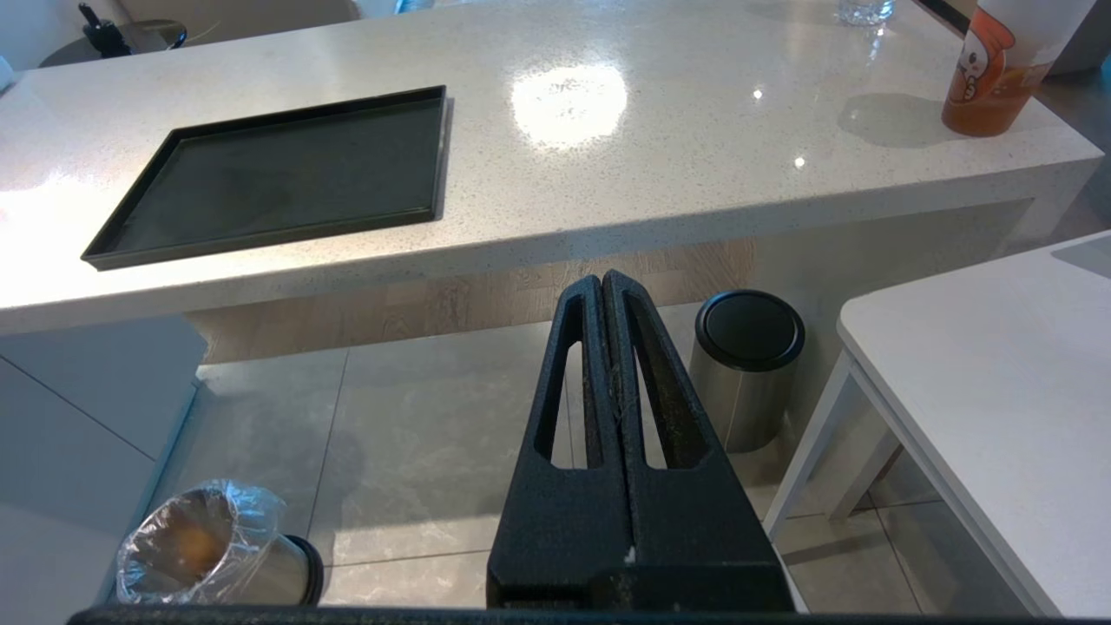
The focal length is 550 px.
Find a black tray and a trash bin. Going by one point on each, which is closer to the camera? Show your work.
Black tray: pixel (314, 172), depth ≈ 61.4 cm
Trash bin: pixel (750, 335), depth ≈ 105.0 cm
Comparison: 61.4 < 105.0
Closer: black tray
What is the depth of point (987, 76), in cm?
48.3
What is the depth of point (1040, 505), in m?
0.398
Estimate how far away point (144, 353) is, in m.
1.240
